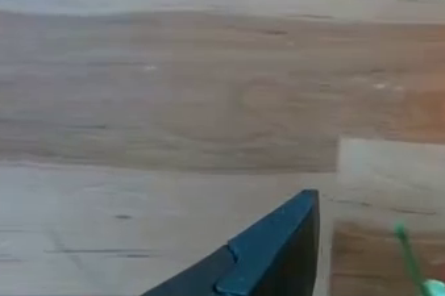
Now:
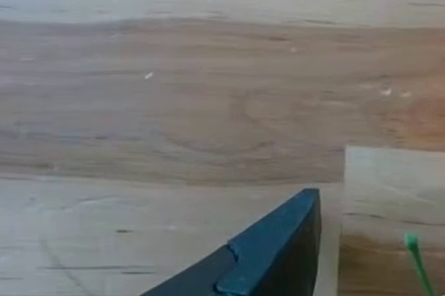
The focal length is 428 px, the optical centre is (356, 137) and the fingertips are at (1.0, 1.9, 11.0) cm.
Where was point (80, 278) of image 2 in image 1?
[84, 261]
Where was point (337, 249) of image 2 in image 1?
[331, 239]
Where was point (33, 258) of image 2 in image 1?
[40, 242]
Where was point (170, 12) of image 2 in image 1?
[169, 5]
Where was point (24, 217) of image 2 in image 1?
[29, 203]
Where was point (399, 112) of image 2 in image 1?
[391, 105]
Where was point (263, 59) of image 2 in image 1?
[261, 53]
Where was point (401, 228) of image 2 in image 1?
[389, 215]
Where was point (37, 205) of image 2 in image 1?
[42, 192]
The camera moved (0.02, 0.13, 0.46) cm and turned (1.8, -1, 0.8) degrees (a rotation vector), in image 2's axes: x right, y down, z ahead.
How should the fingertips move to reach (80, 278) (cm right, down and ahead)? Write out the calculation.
Match in image 1: (84, 261)
Lens distortion: small
Corrected for the turn = (84, 261) rotated by (-1.8, 1, -0.8) degrees = (94, 278)
Parallax in x = 94 - 80 = 14 px
Pixels from centre = 94 - 356 = -262 px
Depth = (focal length * move right - pixels from centre * move ahead) / parallax = (428 * 0.02 - (-262) * 0.46) / 14 = (8.56 - (-120.52)) / 14 = 129.08 / 14 = 9.2 cm
Right of the camera = (x - centre x) * depth / focal length = (80 - 356) * 9.2 / 428 = -5.9 cm
Down from the camera = (y - centre y) * depth / focal length = (278 - 137) * 9.2 / 428 = 3.0 cm
From the fingertips = (right, down, depth) - fingertips = (-5.9, 3.0, 9.2) - (1.0, 1.9, 11.0) = (-6.9, 1.1, -1.8) cm
If I closed now, would that point be between the fingertips? no
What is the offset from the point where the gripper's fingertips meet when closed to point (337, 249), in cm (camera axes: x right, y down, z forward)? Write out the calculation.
Match in image 1: (331, 239)
Lens distortion: small
Corrected for the turn = (331, 239) rotated by (-1.8, 1, -0.8) degrees = (340, 254)
Parallax in y = 254 - 249 = 5 px, too small to triangulate
Depth ≈ 10.9 cm
Right of the camera = (x - centre x) * depth / focal length = (337 - 356) * 10.9 / 428 = -0.5 cm
Down from the camera = (y - centre y) * depth / focal length = (249 - 137) * 10.9 / 428 = 2.9 cm
From the fingertips = (right, down, depth) - fingertips = (-0.5, 2.9, 10.9) - (1.0, 1.9, 11.0) = (-1.5, 1.0, -0.1) cm
If I closed now, would that point be between the fingertips? yes
